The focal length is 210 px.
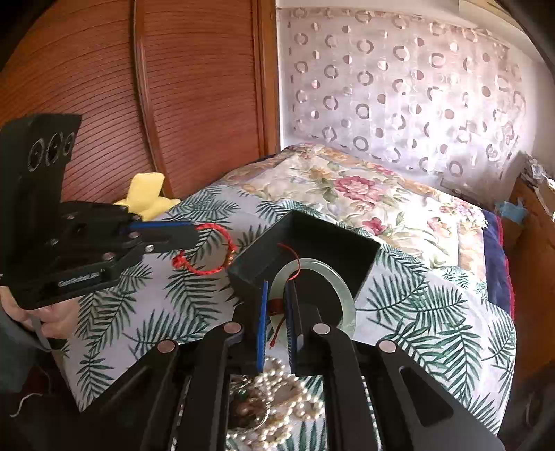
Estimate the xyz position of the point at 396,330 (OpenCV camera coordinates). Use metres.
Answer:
(0.138, 0.111, 0.199)

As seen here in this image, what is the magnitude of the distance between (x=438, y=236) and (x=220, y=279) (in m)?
0.873

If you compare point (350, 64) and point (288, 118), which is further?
point (288, 118)

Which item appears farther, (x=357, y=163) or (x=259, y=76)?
(x=357, y=163)

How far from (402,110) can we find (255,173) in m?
1.411

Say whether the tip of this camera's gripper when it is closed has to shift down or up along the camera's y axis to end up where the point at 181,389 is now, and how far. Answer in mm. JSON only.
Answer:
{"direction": "down", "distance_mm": 19}

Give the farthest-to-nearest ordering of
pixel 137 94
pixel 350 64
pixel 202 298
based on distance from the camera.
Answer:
1. pixel 350 64
2. pixel 137 94
3. pixel 202 298

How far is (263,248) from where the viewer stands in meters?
0.258

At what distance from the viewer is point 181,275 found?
0.920ft

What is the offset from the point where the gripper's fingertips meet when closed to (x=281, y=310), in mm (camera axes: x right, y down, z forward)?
(2, 8, -9)

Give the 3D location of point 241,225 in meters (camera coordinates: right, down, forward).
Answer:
(-0.059, -0.015, 0.358)

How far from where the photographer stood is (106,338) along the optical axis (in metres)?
0.194

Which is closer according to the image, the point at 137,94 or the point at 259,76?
the point at 137,94

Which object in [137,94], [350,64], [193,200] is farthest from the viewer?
[350,64]

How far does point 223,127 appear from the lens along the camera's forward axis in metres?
1.006

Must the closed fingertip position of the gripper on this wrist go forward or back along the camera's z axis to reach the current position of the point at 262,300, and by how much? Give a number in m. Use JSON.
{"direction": "back", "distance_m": 0.031}

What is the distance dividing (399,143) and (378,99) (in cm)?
43.4

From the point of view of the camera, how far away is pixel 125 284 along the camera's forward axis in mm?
265

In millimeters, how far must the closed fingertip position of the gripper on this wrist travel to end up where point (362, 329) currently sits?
142

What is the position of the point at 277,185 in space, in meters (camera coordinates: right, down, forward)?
(0.004, -0.223, 0.969)

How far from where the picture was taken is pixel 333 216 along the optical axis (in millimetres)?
813

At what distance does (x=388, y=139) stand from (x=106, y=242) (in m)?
2.027

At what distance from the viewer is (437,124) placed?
1209mm

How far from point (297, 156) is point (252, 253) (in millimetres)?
1090

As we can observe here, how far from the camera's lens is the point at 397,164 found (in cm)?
165.3

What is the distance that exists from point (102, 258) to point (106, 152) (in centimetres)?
83.4

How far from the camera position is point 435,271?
20.81 inches
